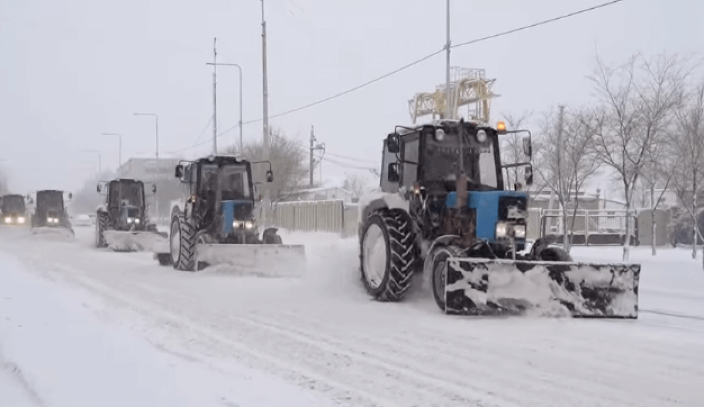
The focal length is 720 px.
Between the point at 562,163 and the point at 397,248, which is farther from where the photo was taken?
the point at 562,163

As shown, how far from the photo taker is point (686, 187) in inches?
788

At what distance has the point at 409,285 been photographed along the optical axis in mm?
9219

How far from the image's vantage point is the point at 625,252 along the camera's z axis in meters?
17.5

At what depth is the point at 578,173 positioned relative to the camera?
75.9 feet

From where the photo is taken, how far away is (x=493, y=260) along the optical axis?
7777mm

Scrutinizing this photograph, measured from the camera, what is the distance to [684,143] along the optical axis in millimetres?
18312

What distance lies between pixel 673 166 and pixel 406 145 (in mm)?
12932

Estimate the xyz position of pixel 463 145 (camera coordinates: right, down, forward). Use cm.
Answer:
(147, -76, 955)

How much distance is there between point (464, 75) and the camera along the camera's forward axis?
1107 inches

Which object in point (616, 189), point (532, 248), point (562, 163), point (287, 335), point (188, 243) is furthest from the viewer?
point (616, 189)

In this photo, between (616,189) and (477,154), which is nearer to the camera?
(477,154)

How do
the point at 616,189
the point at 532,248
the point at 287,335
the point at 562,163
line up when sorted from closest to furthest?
the point at 287,335 < the point at 532,248 < the point at 562,163 < the point at 616,189

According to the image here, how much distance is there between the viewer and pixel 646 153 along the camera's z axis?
18000 mm

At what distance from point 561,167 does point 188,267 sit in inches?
466

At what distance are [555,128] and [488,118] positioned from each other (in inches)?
216

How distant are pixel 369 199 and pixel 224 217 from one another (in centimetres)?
494

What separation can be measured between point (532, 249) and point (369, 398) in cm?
451

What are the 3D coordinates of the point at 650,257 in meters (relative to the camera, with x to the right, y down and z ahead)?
(8.08, 1.47, 19.55)

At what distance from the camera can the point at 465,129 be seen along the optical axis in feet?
31.6

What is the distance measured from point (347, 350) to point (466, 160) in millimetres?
3954

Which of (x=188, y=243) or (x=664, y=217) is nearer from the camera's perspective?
(x=188, y=243)

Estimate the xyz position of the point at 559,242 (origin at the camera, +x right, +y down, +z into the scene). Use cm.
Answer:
(739, 139, 2567)
